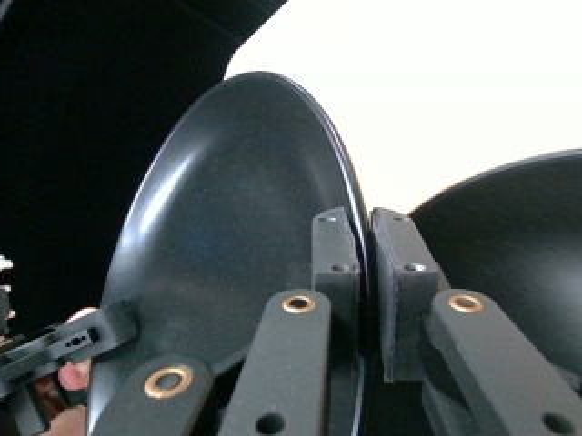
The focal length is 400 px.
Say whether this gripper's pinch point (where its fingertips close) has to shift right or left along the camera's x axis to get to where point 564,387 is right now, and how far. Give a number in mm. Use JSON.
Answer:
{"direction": "right", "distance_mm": 16}

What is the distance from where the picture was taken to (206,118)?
222mm

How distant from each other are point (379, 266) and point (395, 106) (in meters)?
0.214

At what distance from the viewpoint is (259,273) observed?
0.181 metres

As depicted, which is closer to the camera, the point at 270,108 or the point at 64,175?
the point at 270,108

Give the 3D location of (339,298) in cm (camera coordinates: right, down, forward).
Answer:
(1.0, 1.6, 7.7)

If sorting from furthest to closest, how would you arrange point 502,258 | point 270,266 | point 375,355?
point 270,266 → point 502,258 → point 375,355

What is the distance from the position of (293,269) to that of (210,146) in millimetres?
100

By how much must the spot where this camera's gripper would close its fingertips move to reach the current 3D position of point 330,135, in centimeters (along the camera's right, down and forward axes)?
(-0.7, -3.2, 1.0)

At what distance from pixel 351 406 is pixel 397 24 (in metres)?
0.305

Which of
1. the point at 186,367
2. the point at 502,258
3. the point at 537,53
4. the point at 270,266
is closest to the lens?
the point at 186,367

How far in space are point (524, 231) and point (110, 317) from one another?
213mm

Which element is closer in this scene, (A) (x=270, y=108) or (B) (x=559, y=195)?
(B) (x=559, y=195)

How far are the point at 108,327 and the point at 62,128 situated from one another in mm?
1023

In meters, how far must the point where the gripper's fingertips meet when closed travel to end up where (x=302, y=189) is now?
0.059

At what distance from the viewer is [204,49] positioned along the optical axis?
119.4 centimetres

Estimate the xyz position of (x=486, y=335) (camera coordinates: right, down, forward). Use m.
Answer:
(0.030, 0.018, 0.058)

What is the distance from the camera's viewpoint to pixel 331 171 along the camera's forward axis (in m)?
0.139

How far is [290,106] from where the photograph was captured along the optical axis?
168mm

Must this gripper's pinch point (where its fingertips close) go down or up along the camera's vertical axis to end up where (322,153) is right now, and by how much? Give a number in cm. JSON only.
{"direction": "up", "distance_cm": 3.0}

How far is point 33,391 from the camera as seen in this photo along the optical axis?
0.232 meters

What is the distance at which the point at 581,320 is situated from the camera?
0.135 metres

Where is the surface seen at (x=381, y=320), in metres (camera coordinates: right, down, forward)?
(0.019, 0.022, 0.084)

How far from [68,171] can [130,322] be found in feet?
3.373

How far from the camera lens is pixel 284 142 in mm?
176

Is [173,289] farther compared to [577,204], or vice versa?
[173,289]

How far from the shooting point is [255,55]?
575mm
